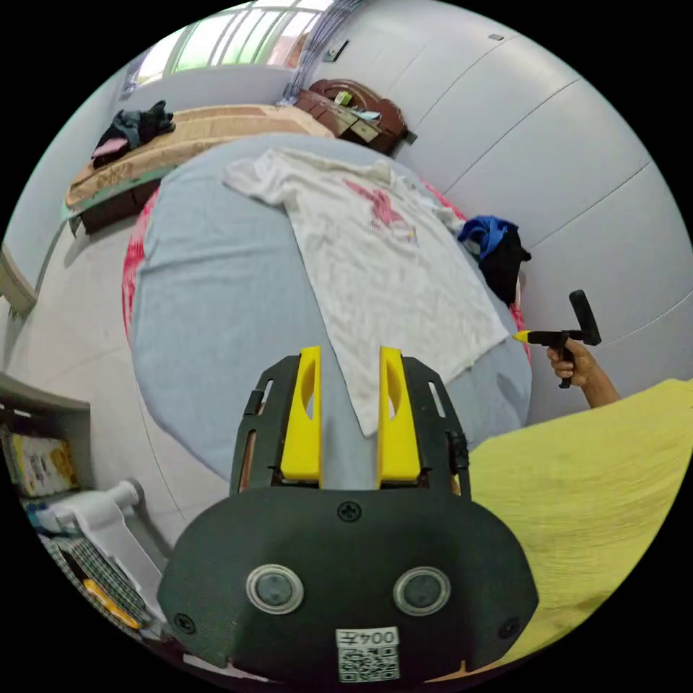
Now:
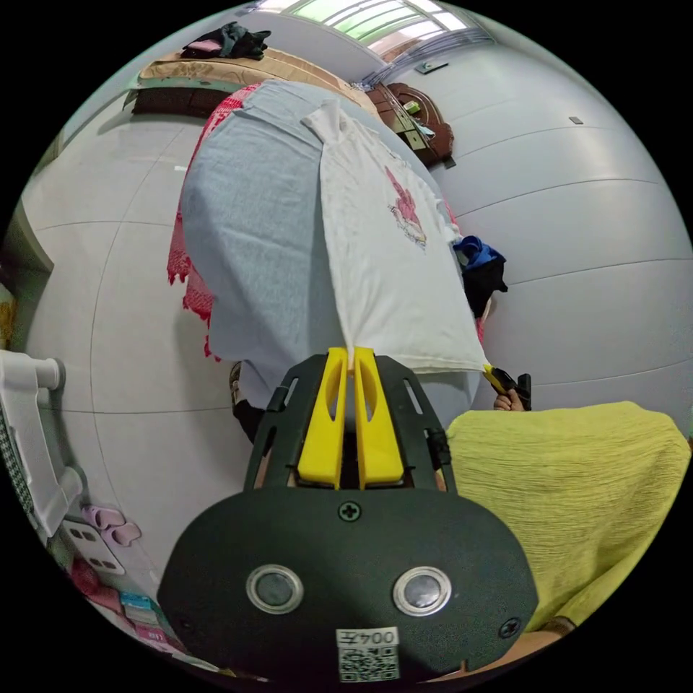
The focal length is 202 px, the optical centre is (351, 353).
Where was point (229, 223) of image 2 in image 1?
[213, 445]
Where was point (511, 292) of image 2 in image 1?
[535, 257]
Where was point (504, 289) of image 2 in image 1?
[528, 257]
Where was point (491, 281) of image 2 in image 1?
[512, 260]
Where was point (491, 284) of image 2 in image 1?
[513, 263]
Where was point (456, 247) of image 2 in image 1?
[461, 237]
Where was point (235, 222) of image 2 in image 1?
[217, 441]
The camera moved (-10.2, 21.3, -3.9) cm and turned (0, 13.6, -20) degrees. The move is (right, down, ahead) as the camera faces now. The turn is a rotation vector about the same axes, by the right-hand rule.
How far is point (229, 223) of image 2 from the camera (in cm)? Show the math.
Match in image 1: (213, 445)
Lens distortion: too large to triangulate
Depth ≈ 20.4 cm
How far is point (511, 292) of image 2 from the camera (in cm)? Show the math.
Match in image 1: (535, 257)
Lens distortion: too large to triangulate
Depth ≈ 106.6 cm
